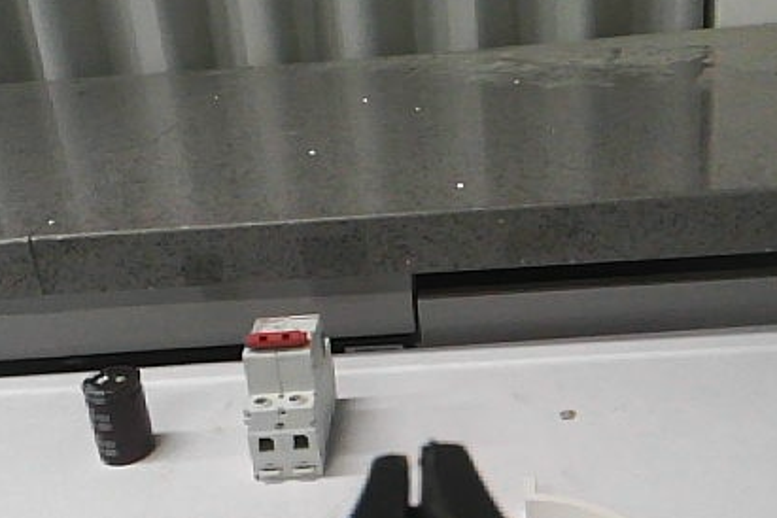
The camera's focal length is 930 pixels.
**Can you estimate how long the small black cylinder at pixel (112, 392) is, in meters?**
0.053 meters

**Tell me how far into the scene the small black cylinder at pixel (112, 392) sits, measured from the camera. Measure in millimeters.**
493 millimeters

